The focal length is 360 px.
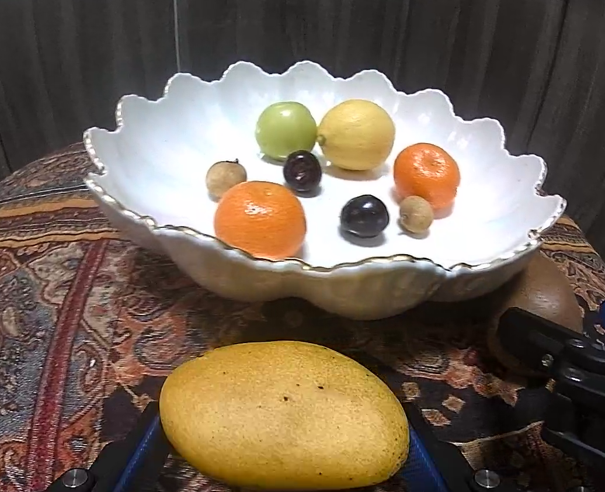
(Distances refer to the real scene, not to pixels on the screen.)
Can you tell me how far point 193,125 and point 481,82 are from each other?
448mm

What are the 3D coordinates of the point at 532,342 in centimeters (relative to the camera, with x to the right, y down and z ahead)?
(8.8, 3.2, 11.2)

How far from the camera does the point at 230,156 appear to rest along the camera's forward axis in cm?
27.6

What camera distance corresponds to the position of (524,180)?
204mm

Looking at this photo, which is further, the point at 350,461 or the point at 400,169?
the point at 400,169

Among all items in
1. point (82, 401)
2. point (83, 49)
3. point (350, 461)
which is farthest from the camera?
point (83, 49)

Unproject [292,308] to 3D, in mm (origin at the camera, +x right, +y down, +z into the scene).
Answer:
(-5, 31, 174)

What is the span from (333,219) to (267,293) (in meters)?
0.106

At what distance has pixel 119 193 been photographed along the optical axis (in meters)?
0.159

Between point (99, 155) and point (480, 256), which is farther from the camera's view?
point (480, 256)

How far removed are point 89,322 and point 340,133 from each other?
0.648 feet

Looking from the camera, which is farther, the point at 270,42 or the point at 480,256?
the point at 270,42

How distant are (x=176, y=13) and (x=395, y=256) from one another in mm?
657

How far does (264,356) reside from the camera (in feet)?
0.342

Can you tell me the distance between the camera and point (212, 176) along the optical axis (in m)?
0.220

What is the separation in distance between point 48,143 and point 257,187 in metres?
0.674

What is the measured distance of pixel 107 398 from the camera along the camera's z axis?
0.404 feet

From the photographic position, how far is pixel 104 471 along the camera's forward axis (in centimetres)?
6.3

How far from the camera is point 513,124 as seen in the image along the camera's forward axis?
433 mm

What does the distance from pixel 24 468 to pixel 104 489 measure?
0.081 meters

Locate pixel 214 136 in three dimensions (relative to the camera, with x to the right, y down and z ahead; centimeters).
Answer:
(-7.0, -9.1, 27.9)

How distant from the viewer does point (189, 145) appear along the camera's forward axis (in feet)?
0.851

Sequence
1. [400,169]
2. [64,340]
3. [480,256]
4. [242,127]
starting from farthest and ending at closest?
1. [242,127]
2. [400,169]
3. [480,256]
4. [64,340]
